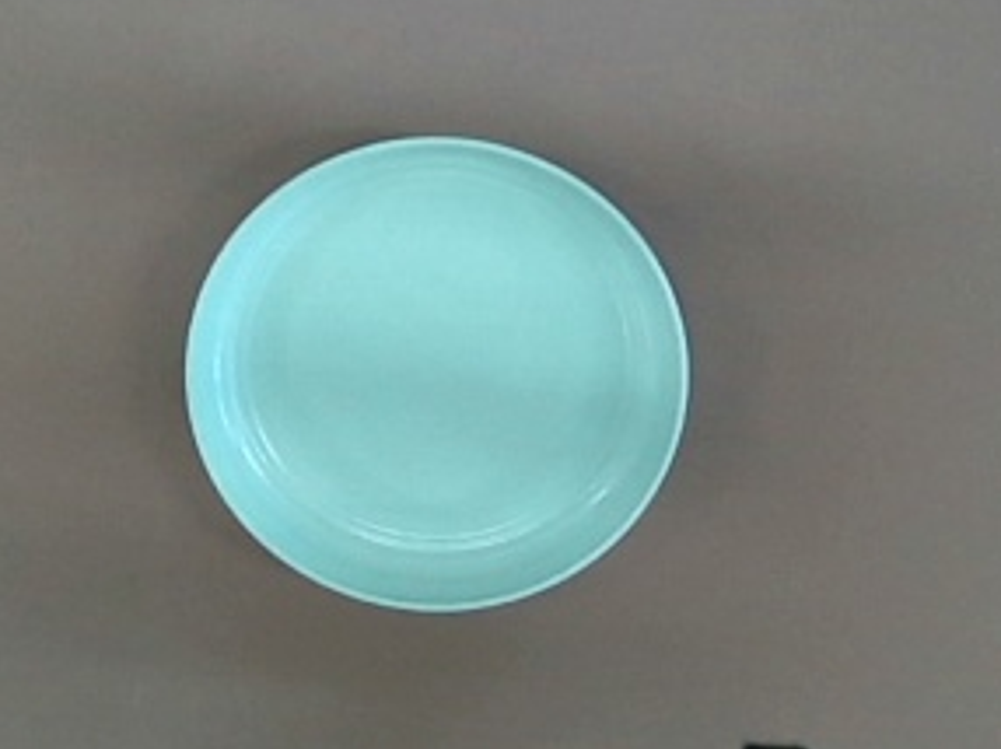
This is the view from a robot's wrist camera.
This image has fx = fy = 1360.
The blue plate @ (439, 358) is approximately 0.198 meters in width.
